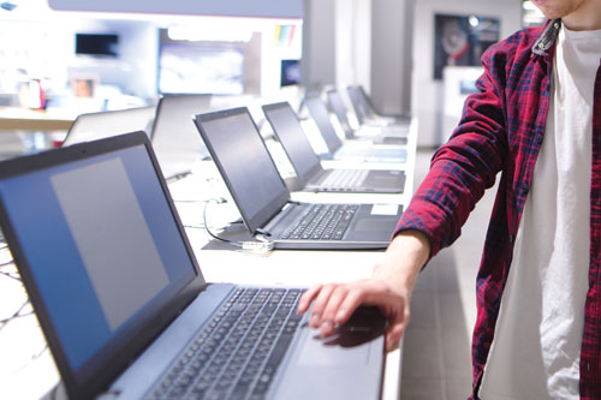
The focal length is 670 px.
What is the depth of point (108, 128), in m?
1.875
